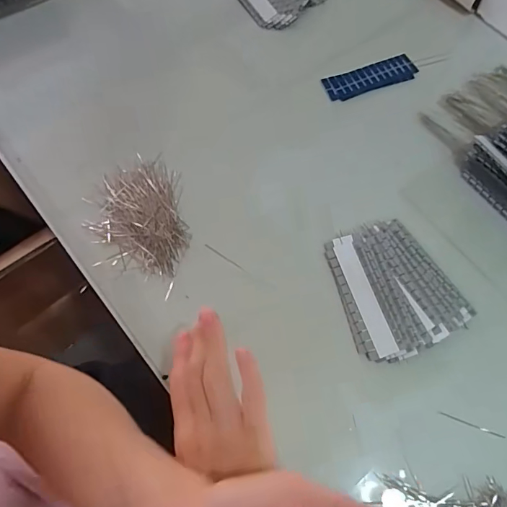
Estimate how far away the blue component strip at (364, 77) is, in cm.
57.4
